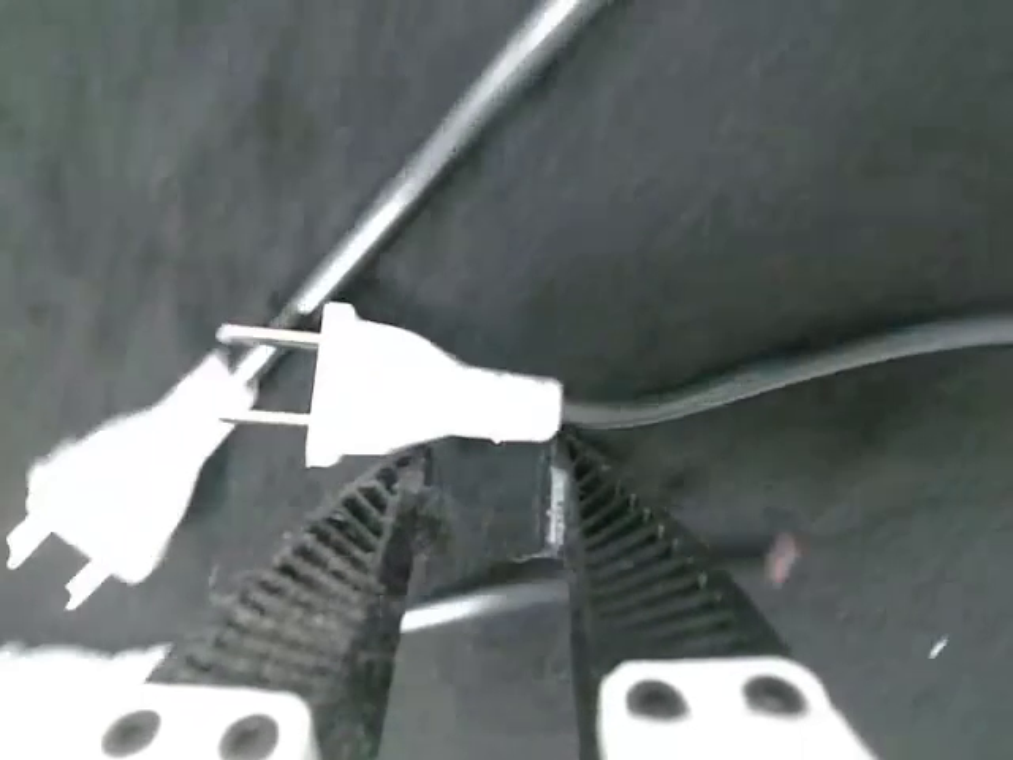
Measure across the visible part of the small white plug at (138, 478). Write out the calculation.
Physical span: about 2.3 cm
Edge pixels: (74, 440), (186, 506)
Span in pixels = sqrt((186 - 74)^2 + (506 - 440)^2) = 130 px
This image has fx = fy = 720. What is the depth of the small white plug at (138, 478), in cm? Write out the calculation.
Distance = focal length * physical span / span in pixels = 720 * 2.3 / 130 = 12.7 cm
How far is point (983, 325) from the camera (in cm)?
11.2
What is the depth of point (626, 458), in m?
0.126
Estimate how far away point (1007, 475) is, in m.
0.124
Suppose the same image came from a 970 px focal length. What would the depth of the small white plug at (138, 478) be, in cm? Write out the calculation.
Distance = focal length * physical span / span in pixels = 970 * 2.3 / 130 = 17.2 cm
